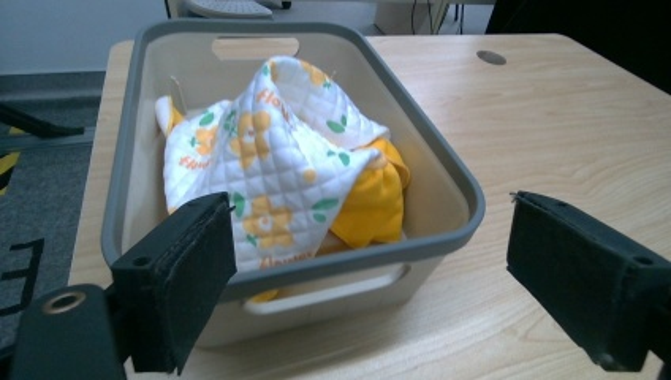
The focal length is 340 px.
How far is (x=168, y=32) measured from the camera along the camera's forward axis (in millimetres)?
297

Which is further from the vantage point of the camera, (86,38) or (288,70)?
(86,38)

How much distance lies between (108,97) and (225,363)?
30.3 cm

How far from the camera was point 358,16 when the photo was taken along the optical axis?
1576 mm

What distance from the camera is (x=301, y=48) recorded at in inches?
13.63

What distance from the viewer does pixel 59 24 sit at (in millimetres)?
1175

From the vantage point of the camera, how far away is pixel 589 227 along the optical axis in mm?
73

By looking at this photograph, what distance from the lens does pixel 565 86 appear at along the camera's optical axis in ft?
1.700

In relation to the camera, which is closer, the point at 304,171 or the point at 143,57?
the point at 304,171

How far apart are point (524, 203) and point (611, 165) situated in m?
0.402

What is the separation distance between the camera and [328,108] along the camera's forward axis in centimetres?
23.0

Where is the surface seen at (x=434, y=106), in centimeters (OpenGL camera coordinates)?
(12.5, 10.2, -42.5)

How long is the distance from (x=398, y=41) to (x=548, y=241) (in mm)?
535

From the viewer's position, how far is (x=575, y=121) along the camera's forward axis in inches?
17.61

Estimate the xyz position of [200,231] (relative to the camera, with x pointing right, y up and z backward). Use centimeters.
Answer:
(-3.1, -1.0, -7.9)

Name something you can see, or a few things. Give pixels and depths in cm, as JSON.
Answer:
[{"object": "plain orange-yellow cloth", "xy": [367, 206], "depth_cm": 22.4}, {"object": "bin", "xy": [442, 170], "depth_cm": 22.5}]

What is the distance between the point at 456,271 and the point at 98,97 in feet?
4.925

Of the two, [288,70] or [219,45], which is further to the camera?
[219,45]
